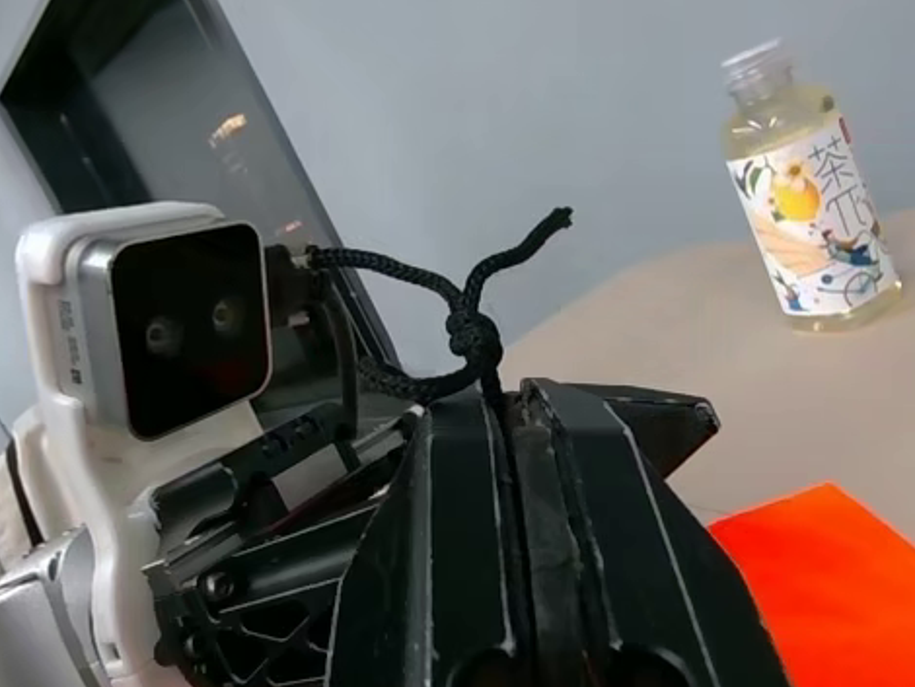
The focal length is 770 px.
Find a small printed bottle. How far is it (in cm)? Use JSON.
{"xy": [810, 213], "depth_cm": 43.0}
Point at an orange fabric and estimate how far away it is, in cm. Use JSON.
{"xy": [884, 621], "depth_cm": 21.0}
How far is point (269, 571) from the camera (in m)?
0.145
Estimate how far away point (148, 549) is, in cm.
16.2
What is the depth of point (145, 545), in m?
0.162
